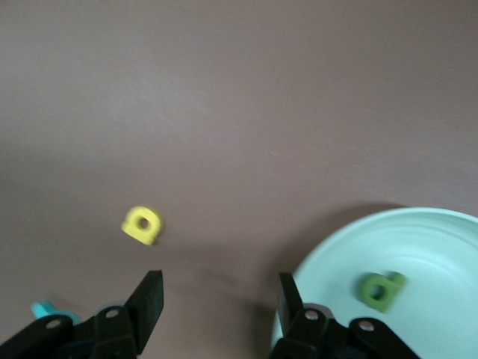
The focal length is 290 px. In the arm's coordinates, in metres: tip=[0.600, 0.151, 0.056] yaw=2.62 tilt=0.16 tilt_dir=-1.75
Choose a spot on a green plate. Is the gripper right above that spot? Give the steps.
Green plate: pixel (429, 244)
Where the gripper would land: (230, 259)
Gap right in the picture ~ 0.149 m
Gap up in the picture ~ 0.011 m
Picture right, in the arm's axes = (cos(yaw), sin(yaw)) = (cos(2.62), sin(2.62)) = (-0.867, 0.498)
Picture up, in the arm's axes = (-sin(yaw), cos(yaw)) = (-0.498, -0.867)
Move = gap right * picture right + gap up * picture up = 0.149 * (-0.867, 0.498) + 0.011 * (-0.498, -0.867) = (-0.135, 0.065) m
Target = tip + move = (0.600, 0.151) + (-0.135, 0.065) = (0.465, 0.216) m
Length of the move = sqrt((-0.135)**2 + 0.065**2) = 0.150 m
Lined up (within 0.02 m)? 0.150 >= 0.02, so no
